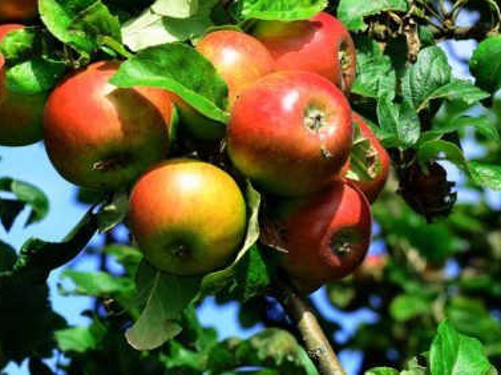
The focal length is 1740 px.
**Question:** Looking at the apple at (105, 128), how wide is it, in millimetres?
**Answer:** About 71mm

